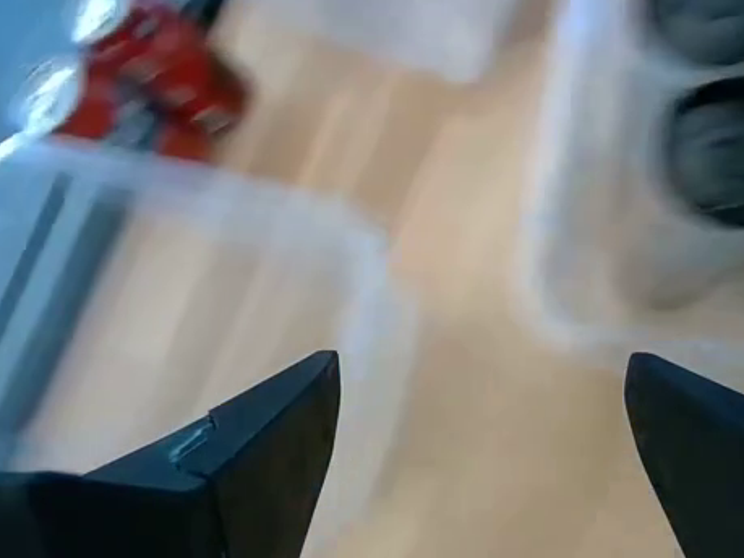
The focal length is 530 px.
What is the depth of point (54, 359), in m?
0.440
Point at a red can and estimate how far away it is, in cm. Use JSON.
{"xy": [67, 98], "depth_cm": 32.1}
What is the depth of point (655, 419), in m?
0.092
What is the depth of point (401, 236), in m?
0.381
